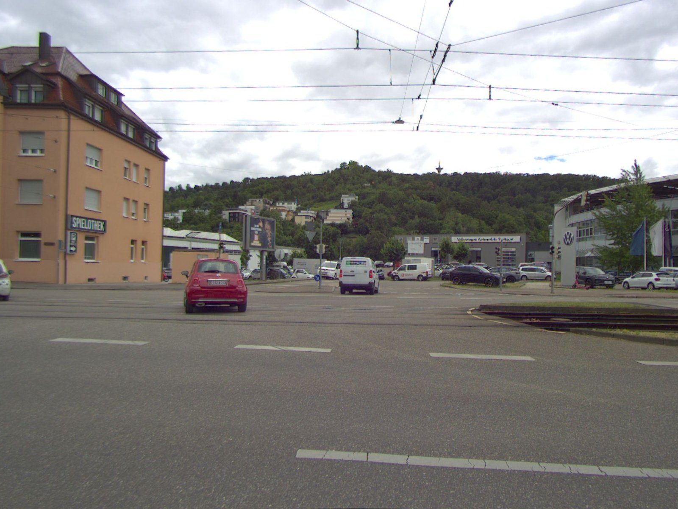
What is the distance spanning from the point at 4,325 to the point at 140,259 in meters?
35.0

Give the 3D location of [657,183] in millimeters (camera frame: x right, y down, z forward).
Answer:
(45853, -9738, 57967)

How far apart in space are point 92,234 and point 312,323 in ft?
103

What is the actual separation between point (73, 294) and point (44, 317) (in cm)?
822

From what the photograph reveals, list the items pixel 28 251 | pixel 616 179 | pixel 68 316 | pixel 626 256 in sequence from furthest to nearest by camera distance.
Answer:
pixel 616 179, pixel 626 256, pixel 28 251, pixel 68 316

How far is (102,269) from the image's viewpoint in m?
34.3

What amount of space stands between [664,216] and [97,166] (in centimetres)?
5958

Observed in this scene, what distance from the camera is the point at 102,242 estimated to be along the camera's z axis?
3447cm

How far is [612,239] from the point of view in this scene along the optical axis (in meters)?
50.0

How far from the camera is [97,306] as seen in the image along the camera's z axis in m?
11.0

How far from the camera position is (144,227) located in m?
40.6

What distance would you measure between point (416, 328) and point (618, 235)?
54.3 metres

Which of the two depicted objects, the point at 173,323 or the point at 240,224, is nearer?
the point at 173,323

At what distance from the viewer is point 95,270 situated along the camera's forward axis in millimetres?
33461

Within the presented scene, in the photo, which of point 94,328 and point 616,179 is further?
point 616,179

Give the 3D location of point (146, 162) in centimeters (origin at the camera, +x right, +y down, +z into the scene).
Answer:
(-1821, -840, 4065)

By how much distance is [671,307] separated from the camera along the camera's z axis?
14.4 meters

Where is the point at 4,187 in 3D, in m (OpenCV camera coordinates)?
(-22.76, -4.36, 29.59)

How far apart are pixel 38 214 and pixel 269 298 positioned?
2341 cm

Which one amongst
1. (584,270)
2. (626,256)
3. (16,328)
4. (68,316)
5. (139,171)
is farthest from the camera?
(626,256)

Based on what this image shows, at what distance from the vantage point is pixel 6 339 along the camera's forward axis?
20.4 ft

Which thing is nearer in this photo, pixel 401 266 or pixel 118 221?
pixel 118 221

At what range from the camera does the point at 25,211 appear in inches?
1161
